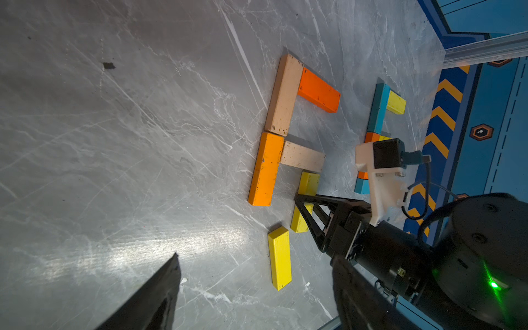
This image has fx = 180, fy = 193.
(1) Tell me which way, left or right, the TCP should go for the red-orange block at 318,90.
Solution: Right.
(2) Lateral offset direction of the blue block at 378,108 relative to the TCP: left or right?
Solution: Right.
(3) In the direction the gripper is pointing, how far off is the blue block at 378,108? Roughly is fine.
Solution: About 31 cm.
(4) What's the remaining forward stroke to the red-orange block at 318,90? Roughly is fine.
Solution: About 21 cm.
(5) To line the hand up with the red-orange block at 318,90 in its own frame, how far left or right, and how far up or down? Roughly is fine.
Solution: 9 cm right / 6 cm up.
